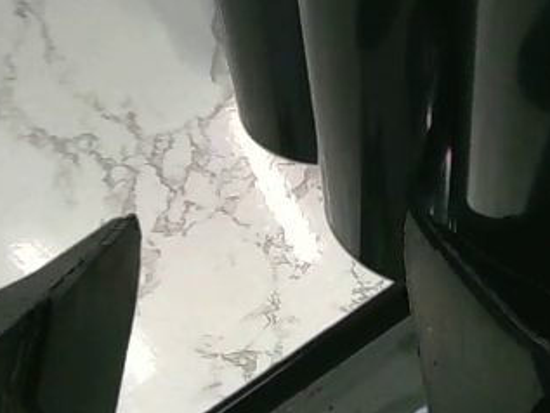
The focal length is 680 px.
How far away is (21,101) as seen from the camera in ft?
0.72

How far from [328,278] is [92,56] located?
0.19 metres

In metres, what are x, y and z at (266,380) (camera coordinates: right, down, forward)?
(-0.005, 0.099, 0.400)

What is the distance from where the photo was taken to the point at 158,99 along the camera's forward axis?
0.24m

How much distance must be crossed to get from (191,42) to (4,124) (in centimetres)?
6.9

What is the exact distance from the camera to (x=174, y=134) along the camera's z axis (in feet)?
0.84

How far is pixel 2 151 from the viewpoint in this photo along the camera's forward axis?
228mm

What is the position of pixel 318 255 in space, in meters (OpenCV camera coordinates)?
(0.022, 0.024, 0.348)

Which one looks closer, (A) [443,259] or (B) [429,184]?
(A) [443,259]

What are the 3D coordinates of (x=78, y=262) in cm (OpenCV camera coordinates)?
(-3.1, 0.9, 11.0)

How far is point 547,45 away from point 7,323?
3.27 inches

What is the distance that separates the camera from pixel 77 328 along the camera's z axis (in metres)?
0.11

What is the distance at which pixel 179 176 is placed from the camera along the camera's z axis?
27.2 cm

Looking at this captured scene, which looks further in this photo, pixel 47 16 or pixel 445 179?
pixel 47 16

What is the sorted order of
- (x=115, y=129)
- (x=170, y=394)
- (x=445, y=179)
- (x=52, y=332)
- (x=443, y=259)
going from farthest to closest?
(x=170, y=394)
(x=115, y=129)
(x=445, y=179)
(x=443, y=259)
(x=52, y=332)

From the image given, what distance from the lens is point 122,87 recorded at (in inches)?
9.23

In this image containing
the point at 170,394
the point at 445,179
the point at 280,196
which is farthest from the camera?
the point at 170,394

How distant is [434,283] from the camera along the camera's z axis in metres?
0.12

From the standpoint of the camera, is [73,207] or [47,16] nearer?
[47,16]

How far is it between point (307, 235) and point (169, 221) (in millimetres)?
77

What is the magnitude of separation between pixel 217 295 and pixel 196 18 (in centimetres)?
14.5

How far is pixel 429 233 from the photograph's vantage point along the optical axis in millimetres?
132

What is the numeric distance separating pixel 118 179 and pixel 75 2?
0.242 ft
